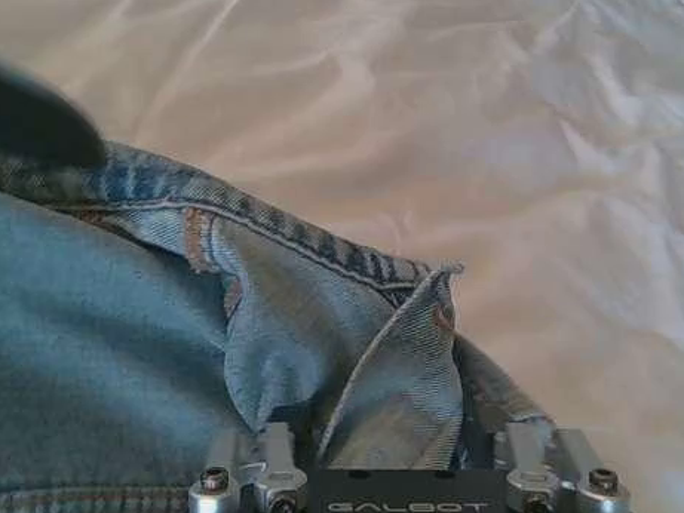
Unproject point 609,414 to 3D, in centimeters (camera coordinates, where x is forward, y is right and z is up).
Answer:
(30.4, 14.5, -8.6)

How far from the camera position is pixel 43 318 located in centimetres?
22.3

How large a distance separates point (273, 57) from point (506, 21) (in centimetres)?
31.6

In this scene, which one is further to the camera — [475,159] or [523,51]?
[523,51]

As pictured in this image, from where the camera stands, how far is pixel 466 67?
50.0 cm

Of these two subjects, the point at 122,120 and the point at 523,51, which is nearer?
the point at 122,120

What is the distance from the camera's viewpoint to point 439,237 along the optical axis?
355mm

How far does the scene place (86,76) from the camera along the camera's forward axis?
370mm

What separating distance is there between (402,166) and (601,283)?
0.152 meters

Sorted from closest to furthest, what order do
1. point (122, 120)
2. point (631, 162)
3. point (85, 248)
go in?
point (85, 248) < point (122, 120) < point (631, 162)

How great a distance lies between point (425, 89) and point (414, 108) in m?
0.031

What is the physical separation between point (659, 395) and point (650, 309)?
6.8 centimetres

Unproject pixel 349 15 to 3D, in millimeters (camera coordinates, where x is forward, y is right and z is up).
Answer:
(516, 7, 211)

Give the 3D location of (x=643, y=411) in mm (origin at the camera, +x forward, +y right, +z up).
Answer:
(310, 167, -86)

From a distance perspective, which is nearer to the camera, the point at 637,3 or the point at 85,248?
the point at 85,248

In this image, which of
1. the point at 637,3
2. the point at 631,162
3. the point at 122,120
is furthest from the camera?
the point at 637,3

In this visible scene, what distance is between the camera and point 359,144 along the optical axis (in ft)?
1.277

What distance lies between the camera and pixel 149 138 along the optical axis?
0.355 m

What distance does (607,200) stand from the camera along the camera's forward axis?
1.427ft

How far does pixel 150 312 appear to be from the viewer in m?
0.233

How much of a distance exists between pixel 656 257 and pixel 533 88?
0.198 metres

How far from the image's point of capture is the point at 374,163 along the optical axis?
15.04 inches

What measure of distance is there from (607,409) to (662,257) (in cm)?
15.5
